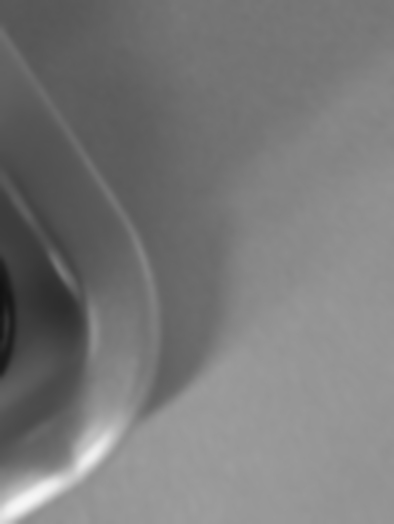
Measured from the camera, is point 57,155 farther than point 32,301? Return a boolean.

False

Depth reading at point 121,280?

5.1 inches

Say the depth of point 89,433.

5.0 inches

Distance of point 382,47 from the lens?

6.1 inches

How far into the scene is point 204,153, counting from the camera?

6.3 inches

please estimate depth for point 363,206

6.1 inches

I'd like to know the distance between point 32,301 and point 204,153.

2.0 inches

